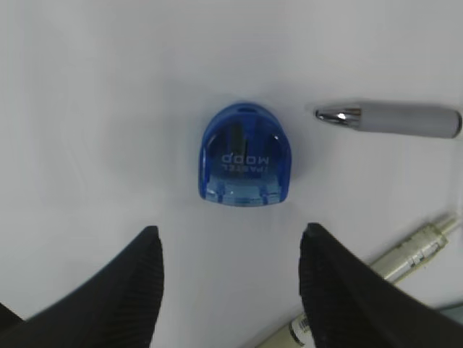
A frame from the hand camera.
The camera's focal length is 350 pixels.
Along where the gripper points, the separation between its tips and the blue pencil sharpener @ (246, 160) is 0.9 inches.
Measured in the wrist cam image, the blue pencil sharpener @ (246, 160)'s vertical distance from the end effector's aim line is 0.7 inches up.
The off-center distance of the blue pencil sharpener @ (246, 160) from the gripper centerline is 0.3 inches to the right.
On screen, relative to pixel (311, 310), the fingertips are higher.
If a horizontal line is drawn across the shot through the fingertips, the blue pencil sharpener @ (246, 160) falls above it.
